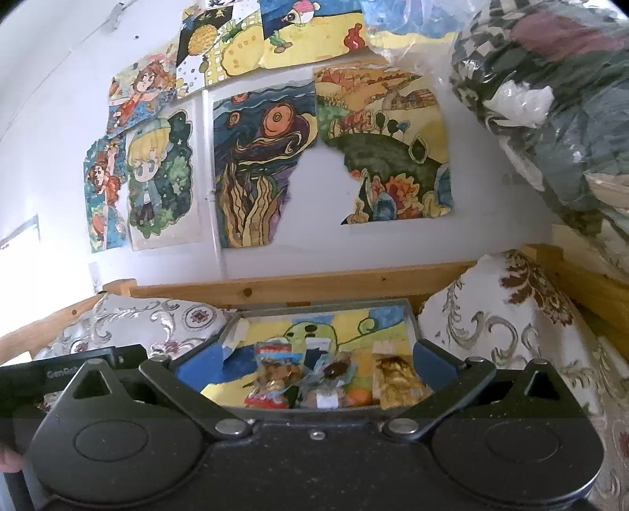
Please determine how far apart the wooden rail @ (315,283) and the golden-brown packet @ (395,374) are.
Around 10.7 in.
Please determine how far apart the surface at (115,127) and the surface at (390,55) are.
Around 31.9 in.
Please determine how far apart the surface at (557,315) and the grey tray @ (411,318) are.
Around 10.2 in.
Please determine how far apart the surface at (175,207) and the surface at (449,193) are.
Around 25.8 in.
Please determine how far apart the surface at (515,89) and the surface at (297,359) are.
Around 19.9 in.
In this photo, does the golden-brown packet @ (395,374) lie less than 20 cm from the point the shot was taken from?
nope
